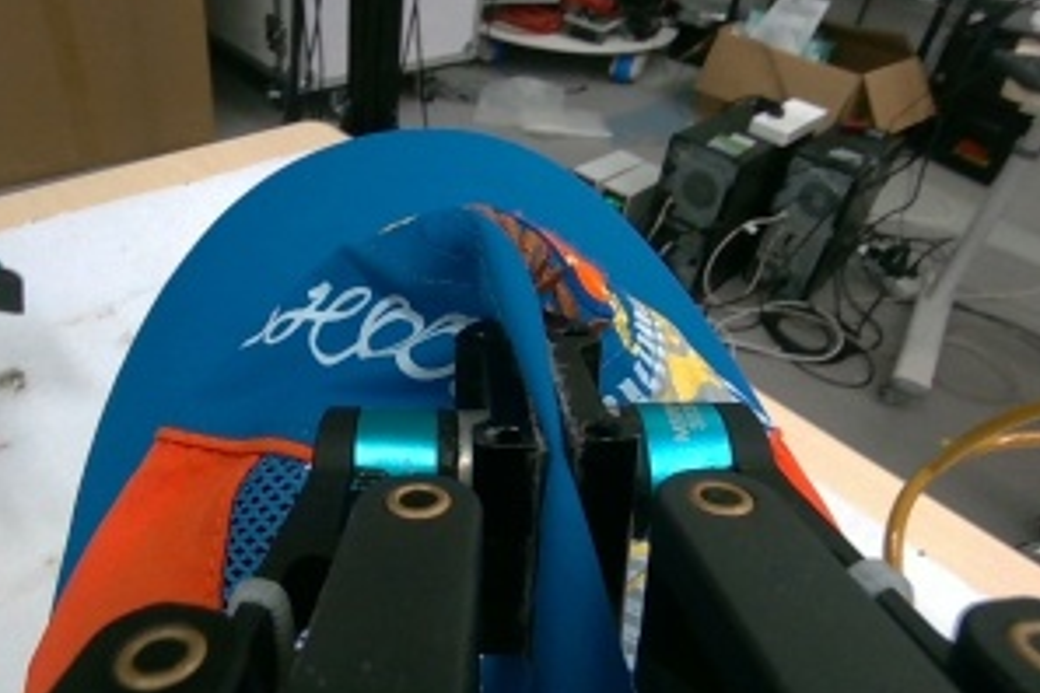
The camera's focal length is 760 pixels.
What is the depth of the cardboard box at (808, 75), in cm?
237.5
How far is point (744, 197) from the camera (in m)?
1.633
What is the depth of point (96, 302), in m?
0.532
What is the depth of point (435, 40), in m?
2.478
